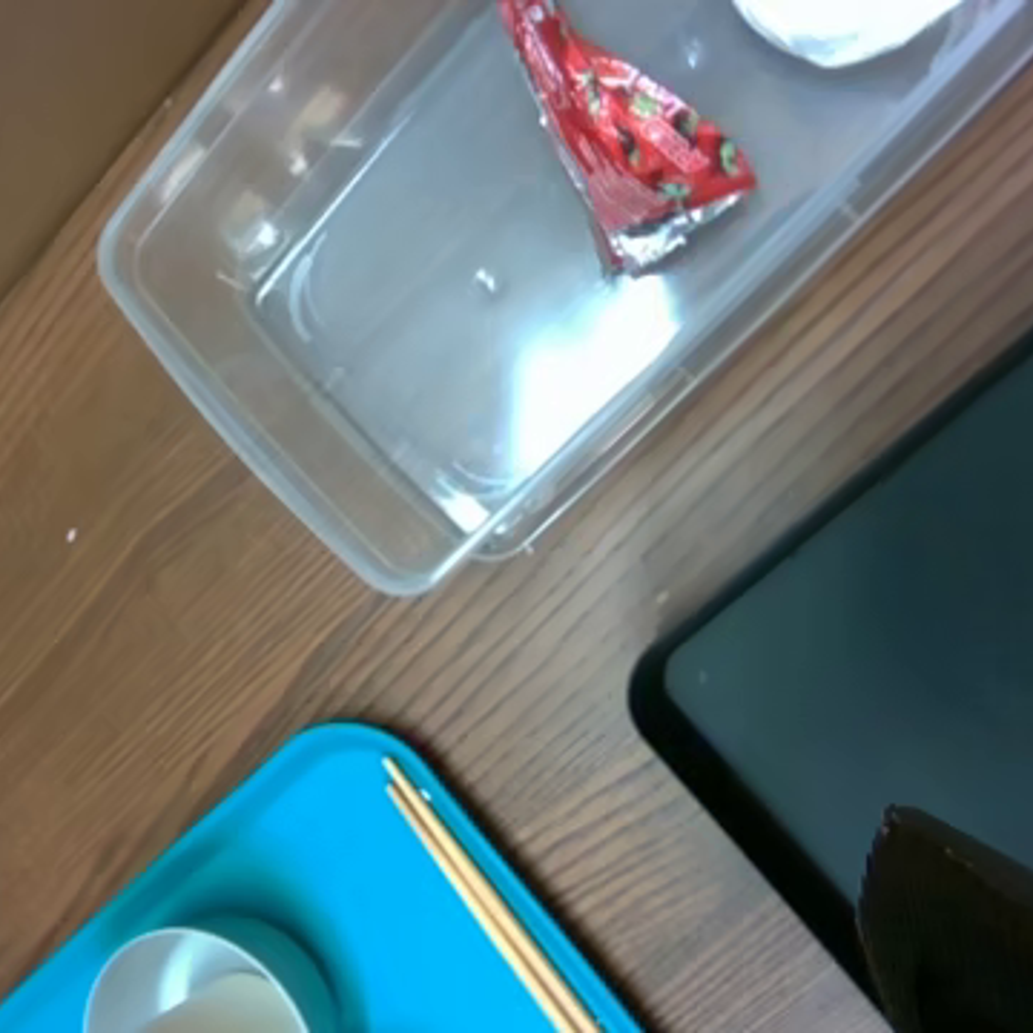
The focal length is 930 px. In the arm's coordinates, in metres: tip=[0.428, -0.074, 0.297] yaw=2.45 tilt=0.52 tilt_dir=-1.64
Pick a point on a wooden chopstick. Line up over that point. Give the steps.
Wooden chopstick: pixel (509, 934)
Where the gripper would land: (651, 586)
Error right in the image: about -0.058 m
Error up in the image: about -0.152 m
Image right, in the arm's axes = (cos(yaw), sin(yaw)) = (cos(2.45), sin(2.45)) = (-0.770, 0.638)
Image up, in the arm's axes = (-sin(yaw), cos(yaw)) = (-0.638, -0.770)
Move = error right * image right + error up * image up = -0.058 * (-0.770, 0.638) + (-0.152) * (-0.638, -0.770) = (0.142, 0.080) m
Goal = tip + move = (0.428, -0.074) + (0.142, 0.080) = (0.570, 0.006) m
Distance to move = sqrt(0.142^2 + 0.080^2) = 0.163 m
Lined up before moving (within 0.02 m)? 0.163 >= 0.02, so no
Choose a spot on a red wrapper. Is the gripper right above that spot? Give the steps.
Red wrapper: pixel (655, 162)
Where the gripper would land: (651, 586)
Error right in the image: about 0.002 m
Error up in the image: about 0.168 m
Image right, in the arm's axes = (cos(yaw), sin(yaw)) = (cos(2.45), sin(2.45)) = (-0.770, 0.638)
Image up, in the arm's axes = (-sin(yaw), cos(yaw)) = (-0.638, -0.770)
Move = error right * image right + error up * image up = 0.002 * (-0.770, 0.638) + 0.168 * (-0.638, -0.770) = (-0.109, -0.128) m
Goal = tip + move = (0.428, -0.074) + (-0.109, -0.128) = (0.319, -0.202) m
Distance to move = sqrt((-0.109)^2 + (-0.128)^2) = 0.168 m
Lined up (within 0.02 m)? 0.168 >= 0.02, so no
